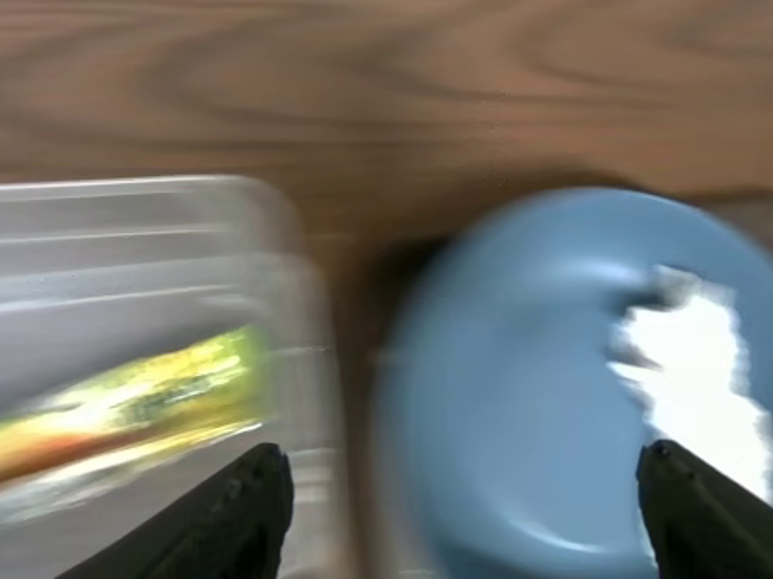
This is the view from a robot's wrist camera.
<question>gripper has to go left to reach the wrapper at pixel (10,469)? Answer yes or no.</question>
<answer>Yes.</answer>
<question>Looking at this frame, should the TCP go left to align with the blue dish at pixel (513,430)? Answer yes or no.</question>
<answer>No.</answer>
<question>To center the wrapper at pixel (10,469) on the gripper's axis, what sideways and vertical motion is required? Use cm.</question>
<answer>Left: 16.6 centimeters and down: 7.9 centimeters.</answer>
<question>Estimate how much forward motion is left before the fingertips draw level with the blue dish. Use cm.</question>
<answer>Around 12.9 centimeters.</answer>
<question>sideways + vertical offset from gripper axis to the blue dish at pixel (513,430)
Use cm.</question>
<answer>Right: 2.6 centimeters and down: 10.6 centimeters.</answer>
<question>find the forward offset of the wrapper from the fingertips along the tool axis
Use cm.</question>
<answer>Around 7.7 centimeters.</answer>
